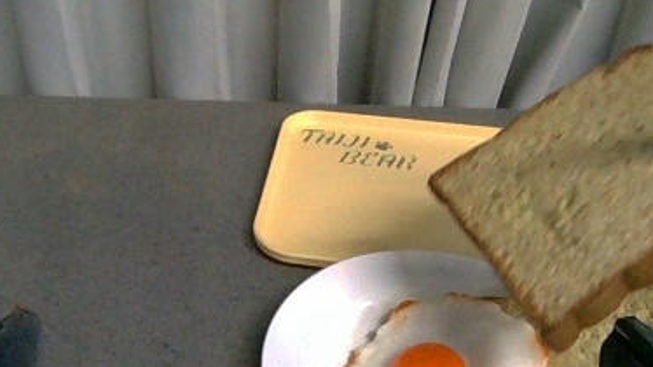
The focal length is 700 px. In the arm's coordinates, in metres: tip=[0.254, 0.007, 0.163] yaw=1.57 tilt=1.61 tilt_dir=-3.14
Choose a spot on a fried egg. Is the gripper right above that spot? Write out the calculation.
Fried egg: pixel (451, 366)
Where the gripper would land: below the image
Error right in the image ≈ 0.104 m
Error up in the image ≈ 0.207 m
Image right, in the arm's axes = (cos(yaw), sin(yaw)) = (cos(1.57), sin(1.57)) = (0.001, 1.000)
Image up, in the arm's axes = (-sin(yaw), cos(yaw)) = (-1.000, 0.001)
Move = error right × image right + error up × image up = 0.104 × (0.001, 1.000) + 0.207 × (-1.000, 0.001) = (-0.207, 0.104) m
Target = tip + move = (0.254, 0.007) + (-0.207, 0.104) = (0.047, 0.111) m
Distance to move = √((-0.207)² + 0.104²) = 0.232 m
Lined up (within 0.02 m)? 0.232 ≥ 0.02, so no
